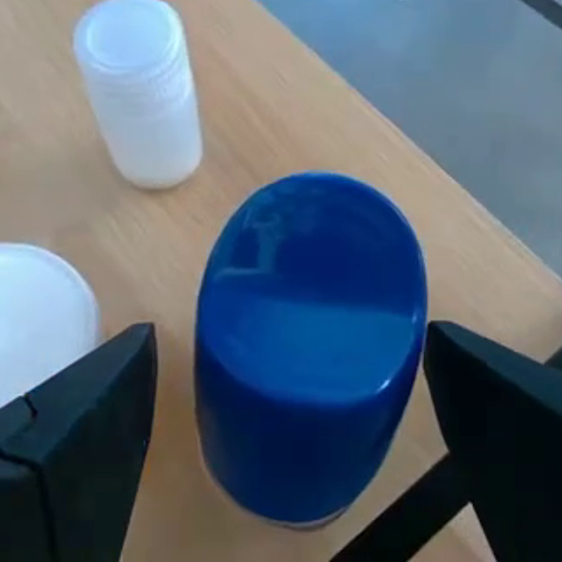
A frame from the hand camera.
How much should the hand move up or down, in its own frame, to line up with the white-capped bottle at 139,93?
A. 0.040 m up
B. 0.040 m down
A.
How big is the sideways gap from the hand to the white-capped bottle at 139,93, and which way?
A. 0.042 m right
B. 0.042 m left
B.
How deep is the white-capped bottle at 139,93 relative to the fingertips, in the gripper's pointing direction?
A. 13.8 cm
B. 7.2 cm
B.
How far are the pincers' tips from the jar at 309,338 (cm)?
1.6 cm
